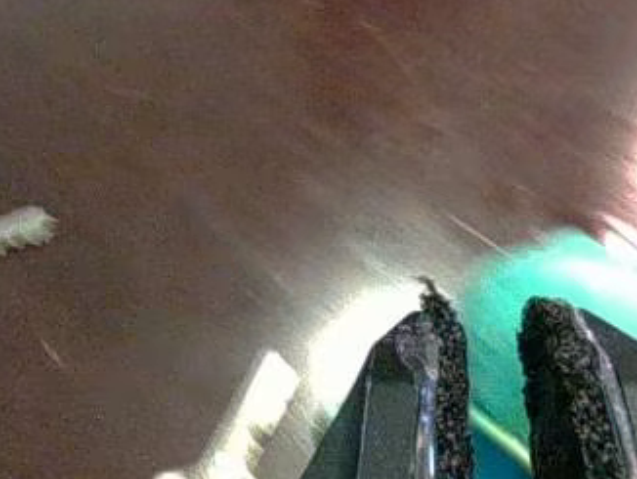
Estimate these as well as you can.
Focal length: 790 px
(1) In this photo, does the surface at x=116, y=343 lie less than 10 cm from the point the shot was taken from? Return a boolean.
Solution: false
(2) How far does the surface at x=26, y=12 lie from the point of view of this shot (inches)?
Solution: approx. 9.1 in
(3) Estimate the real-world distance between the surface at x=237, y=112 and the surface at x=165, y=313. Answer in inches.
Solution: approx. 2.6 in
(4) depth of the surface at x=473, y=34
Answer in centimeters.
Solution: approx. 26.2 cm
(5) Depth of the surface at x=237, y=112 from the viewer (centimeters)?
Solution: approx. 22.1 cm
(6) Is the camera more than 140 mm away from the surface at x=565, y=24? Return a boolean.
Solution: true
